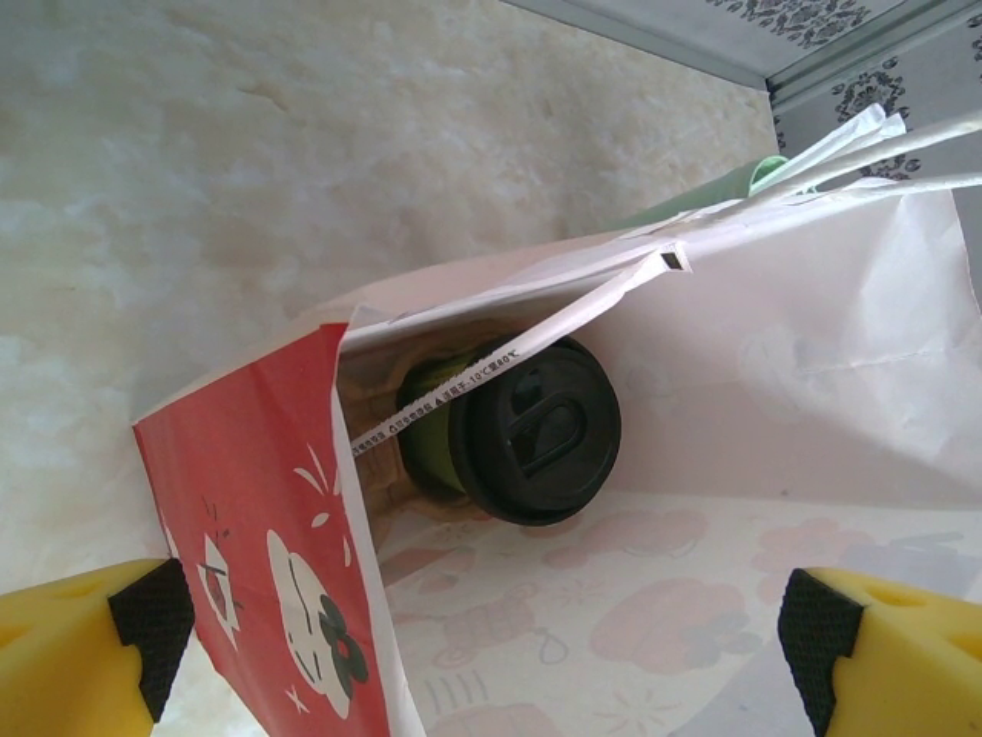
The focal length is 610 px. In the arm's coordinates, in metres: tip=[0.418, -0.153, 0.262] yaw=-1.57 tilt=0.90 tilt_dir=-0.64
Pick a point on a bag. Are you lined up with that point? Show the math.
Bag: pixel (737, 399)
Spot straight below the gripper: (176, 535)
Error right in the picture ≈ 0.182 m
Error up in the picture ≈ 0.060 m
Picture right, in the arm's axes = (cos(yaw), sin(yaw)) = (cos(-1.57), sin(-1.57)) = (0.001, -1.000)
Picture up, in the arm's axes = (-sin(yaw), cos(yaw)) = (1.000, 0.001)
Move = error right × picture right + error up × picture up = 0.182 × (0.001, -1.000) + 0.060 × (1.000, 0.001) = (0.060, -0.182) m
New position = tip + move = (0.418, -0.153) + (0.060, -0.182) = (0.478, -0.335) m
Distance to move = √(0.060² + (-0.182)²) = 0.192 m
Lined up (within 0.02 m)? 0.192 ≥ 0.02, so no
